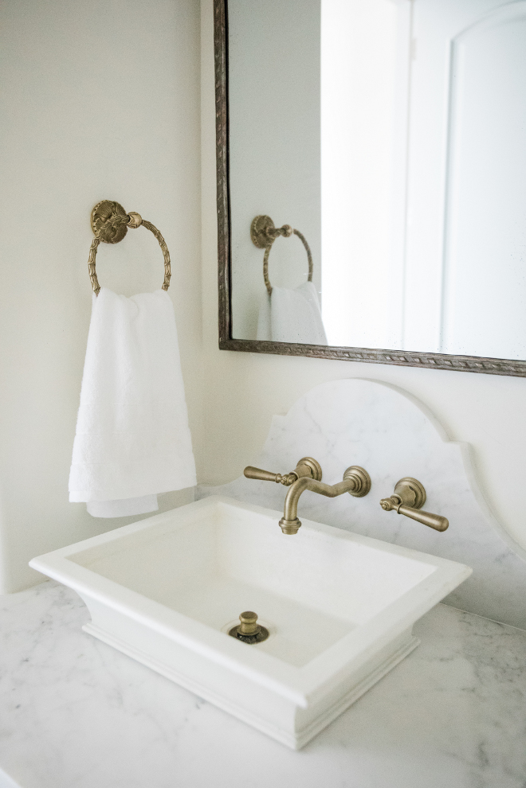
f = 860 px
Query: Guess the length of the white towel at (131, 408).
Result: Roughly 0.3 meters
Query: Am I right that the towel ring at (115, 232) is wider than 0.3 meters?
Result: No
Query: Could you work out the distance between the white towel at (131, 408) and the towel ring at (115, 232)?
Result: Roughly 0.3 meters
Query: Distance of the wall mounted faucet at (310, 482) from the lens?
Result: Roughly 1.3 meters
